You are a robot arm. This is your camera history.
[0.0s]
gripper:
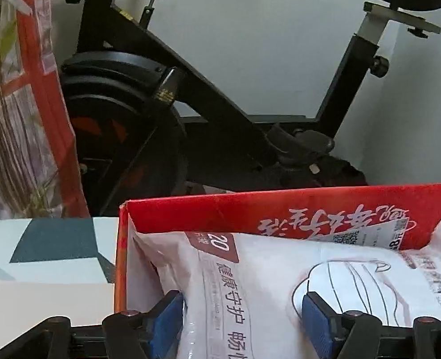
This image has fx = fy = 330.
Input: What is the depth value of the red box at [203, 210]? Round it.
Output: It's about 21 centimeters away.
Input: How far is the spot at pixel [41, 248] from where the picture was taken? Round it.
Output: Approximately 33 centimeters.
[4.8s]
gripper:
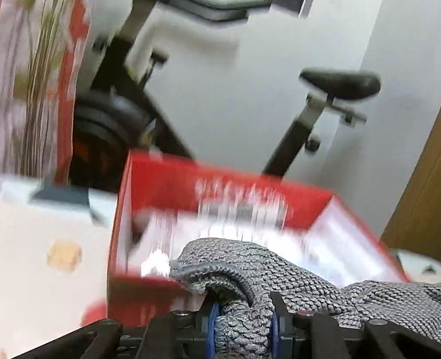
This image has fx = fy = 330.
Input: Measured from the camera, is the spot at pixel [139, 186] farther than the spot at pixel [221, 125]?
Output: no
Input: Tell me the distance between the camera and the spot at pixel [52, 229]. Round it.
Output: It's roughly 42 centimeters from the lens.
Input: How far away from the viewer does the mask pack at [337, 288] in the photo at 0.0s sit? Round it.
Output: I'd say 17 centimeters.
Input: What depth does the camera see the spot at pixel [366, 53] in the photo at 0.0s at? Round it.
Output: It's 66 centimeters away.
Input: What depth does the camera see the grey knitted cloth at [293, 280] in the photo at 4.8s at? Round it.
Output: The grey knitted cloth at [293, 280] in the photo at 4.8s sits about 14 centimeters away.
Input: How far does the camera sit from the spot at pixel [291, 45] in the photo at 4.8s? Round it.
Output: Roughly 112 centimeters.
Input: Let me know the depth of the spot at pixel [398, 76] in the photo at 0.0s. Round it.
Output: Depth: 91 centimeters.
